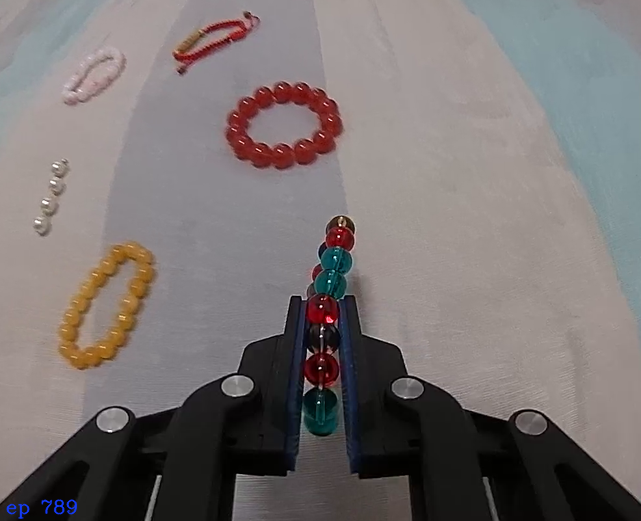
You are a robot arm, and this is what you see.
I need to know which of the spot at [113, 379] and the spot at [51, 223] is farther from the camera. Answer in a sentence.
The spot at [51, 223] is deeper.
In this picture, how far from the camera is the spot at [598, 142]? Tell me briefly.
Depth: 0.216 metres.
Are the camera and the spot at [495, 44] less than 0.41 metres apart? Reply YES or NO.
YES.
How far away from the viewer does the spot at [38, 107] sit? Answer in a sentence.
The camera is 0.302 metres from the spot at [38, 107].
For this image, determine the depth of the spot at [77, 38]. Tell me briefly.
Depth: 0.373 metres.
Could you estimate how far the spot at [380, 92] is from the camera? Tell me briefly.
Roughly 0.256 metres from the viewpoint.
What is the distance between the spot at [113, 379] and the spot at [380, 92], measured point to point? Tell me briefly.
~0.244 metres
